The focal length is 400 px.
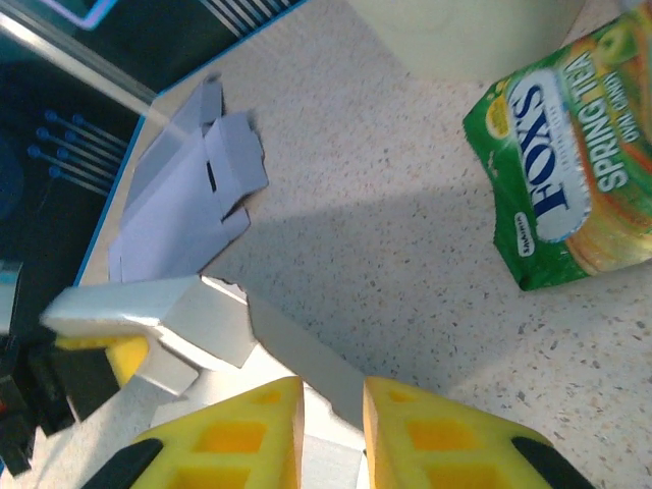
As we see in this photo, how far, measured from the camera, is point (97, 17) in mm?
647

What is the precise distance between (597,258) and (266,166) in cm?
31.2

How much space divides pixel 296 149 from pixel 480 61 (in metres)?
0.186

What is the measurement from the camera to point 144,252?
491 millimetres

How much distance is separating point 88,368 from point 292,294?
0.509 ft

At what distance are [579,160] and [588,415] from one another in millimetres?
112

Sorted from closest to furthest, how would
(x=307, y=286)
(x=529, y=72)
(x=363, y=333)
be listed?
(x=529, y=72) → (x=363, y=333) → (x=307, y=286)

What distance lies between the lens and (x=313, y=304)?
298 millimetres

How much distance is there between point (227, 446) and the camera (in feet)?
0.238

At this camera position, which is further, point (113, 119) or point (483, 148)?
point (113, 119)

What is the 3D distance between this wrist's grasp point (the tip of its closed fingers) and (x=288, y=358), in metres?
0.073

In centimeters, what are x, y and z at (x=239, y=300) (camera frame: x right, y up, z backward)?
(-3.6, -2.1, -16.2)

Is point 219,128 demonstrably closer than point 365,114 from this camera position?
No

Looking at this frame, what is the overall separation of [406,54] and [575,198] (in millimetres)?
165

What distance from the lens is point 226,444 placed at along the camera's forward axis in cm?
7.3

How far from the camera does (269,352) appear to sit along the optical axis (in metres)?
0.155

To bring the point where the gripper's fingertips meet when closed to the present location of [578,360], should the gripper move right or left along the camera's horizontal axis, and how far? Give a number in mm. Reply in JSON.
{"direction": "right", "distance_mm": 111}

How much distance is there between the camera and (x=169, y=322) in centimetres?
14.7

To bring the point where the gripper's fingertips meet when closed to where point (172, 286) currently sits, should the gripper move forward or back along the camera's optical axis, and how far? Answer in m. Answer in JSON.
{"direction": "forward", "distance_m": 0.076}

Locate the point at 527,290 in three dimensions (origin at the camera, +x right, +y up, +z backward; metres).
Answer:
(0.099, -0.021, -0.197)

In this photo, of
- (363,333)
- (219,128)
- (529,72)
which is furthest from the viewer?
(219,128)

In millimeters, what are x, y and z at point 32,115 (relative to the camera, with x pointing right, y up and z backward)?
(-518, 233, -691)

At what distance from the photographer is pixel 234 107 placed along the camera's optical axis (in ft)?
1.686

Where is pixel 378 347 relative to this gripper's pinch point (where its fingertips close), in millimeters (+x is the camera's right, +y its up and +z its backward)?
(30, -27, -154)

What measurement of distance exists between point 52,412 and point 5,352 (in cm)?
5.2

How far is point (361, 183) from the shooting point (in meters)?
0.310

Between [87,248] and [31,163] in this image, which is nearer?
[31,163]
